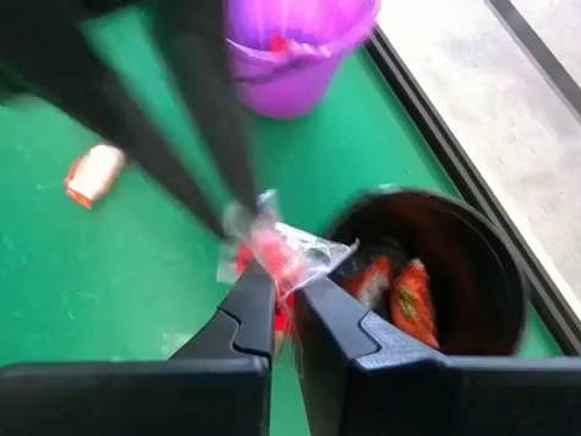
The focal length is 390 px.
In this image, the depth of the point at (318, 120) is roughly 45 cm.
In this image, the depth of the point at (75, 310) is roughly 37 cm.
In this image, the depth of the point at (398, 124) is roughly 45 cm.
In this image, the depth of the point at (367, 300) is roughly 36 cm.
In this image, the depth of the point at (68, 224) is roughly 39 cm.
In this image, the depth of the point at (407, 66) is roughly 46 cm.
